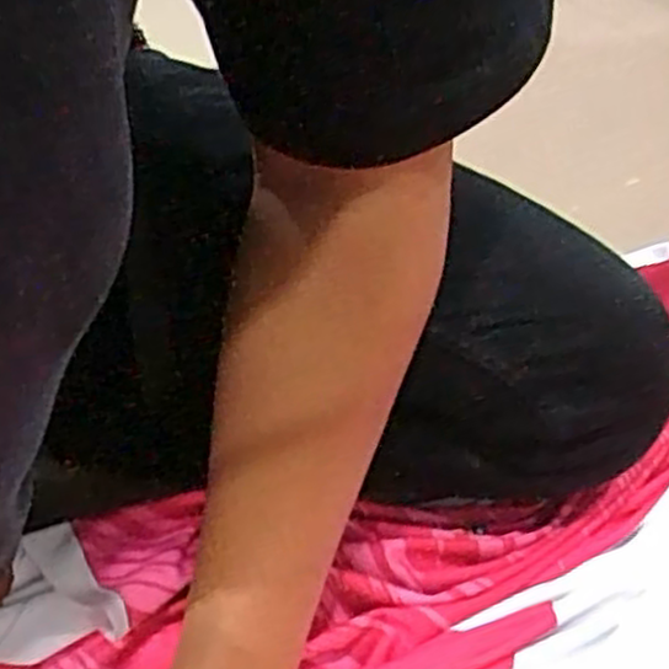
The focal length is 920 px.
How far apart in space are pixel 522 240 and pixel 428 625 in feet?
0.654

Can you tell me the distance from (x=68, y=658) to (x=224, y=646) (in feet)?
0.301

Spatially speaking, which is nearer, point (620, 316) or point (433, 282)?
point (433, 282)

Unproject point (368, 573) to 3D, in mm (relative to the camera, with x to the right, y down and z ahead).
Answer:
(17, 120, 472)

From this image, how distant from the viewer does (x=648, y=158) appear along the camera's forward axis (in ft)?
4.382

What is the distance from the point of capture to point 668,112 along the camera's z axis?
1.317 metres

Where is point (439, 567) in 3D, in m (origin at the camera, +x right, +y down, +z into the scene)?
(0.054, 0.118, 0.473)

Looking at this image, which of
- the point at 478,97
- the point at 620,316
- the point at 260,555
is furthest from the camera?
the point at 620,316

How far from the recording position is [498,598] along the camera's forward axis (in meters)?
0.473

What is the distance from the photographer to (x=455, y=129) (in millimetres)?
341

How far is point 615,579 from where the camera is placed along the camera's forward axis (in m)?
0.485

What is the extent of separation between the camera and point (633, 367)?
447mm

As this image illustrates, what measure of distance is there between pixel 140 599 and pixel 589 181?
1153mm

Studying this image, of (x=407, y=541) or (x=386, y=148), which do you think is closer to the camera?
(x=386, y=148)

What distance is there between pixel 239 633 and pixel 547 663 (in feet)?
0.548

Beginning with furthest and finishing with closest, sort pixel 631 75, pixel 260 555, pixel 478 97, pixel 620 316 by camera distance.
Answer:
pixel 631 75, pixel 620 316, pixel 260 555, pixel 478 97

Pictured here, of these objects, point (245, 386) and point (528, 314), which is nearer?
point (245, 386)

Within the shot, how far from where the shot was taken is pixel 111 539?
1.469 feet

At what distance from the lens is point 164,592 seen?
0.425 metres

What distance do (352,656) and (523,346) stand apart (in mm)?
174

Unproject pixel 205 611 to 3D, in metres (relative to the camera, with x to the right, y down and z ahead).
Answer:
(-0.052, 0.114, 0.390)

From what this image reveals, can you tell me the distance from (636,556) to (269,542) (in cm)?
22.5

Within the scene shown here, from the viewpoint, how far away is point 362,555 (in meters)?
0.475
